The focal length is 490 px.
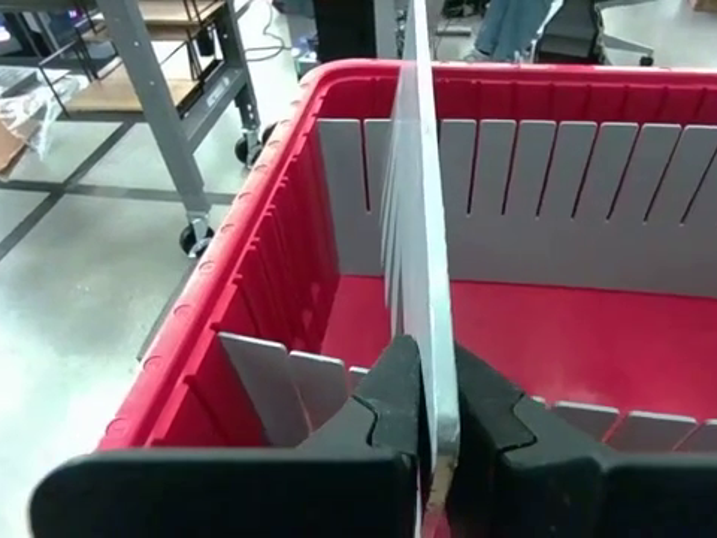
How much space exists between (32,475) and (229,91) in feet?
4.436

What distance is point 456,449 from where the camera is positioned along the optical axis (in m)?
0.069

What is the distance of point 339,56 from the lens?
2412 mm

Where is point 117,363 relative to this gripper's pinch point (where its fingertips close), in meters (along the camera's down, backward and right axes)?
(0.265, -1.372, -0.739)

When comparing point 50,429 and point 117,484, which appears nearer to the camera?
point 117,484

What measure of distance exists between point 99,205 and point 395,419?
89.57 inches

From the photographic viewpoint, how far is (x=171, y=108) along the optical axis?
1.438 m

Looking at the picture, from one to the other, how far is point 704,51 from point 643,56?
0.383m

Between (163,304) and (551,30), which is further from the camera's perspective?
(163,304)

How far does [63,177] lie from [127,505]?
2573 millimetres

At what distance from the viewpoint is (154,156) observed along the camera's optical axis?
2271 millimetres

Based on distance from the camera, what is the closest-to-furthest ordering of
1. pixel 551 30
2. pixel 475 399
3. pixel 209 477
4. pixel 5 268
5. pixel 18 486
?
pixel 209 477 → pixel 475 399 → pixel 551 30 → pixel 18 486 → pixel 5 268

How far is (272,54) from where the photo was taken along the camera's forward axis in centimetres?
293.7

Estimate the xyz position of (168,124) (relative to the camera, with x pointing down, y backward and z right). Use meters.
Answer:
(-0.424, -1.447, -0.558)

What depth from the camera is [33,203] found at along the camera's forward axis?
6.880ft

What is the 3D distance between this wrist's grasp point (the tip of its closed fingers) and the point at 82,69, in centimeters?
219.9

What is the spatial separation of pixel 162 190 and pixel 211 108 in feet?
1.804

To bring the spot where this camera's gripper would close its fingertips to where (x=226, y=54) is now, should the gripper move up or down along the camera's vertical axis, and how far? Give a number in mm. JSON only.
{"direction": "up", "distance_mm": 825}

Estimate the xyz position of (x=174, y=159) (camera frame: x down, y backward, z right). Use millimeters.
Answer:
(-341, -1530, -572)

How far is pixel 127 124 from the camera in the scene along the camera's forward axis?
2.493 m

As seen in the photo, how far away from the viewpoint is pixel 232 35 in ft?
5.884

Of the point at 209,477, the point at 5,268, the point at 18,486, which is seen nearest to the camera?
the point at 209,477

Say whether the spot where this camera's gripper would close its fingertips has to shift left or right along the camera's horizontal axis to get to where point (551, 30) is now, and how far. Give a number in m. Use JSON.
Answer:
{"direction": "right", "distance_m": 0.233}

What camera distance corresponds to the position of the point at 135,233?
189.6 centimetres

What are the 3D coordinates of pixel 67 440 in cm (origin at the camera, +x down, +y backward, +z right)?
(45.8, -131.8, -77.7)

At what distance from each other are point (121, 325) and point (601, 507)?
1.739 m
